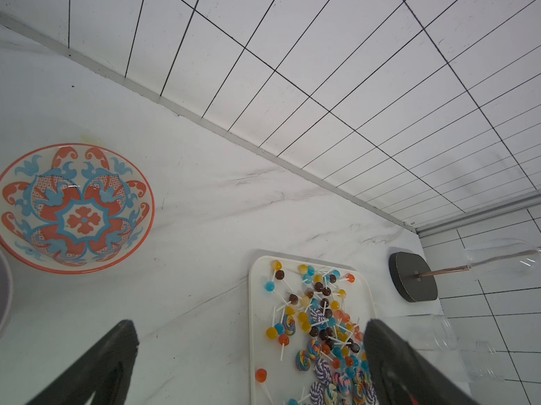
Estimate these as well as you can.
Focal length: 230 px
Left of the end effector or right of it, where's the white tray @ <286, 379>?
Right.
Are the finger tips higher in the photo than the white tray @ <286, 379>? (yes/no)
Yes.
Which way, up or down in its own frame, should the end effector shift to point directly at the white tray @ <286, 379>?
Down.
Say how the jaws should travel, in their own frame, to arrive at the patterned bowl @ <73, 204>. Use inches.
Left: 7.0in, down: 1.0in and forward: 5.9in.
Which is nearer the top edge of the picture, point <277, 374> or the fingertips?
The fingertips.
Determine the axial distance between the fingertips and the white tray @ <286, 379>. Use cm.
~11.5cm.
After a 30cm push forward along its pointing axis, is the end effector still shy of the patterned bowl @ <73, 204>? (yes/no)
No.
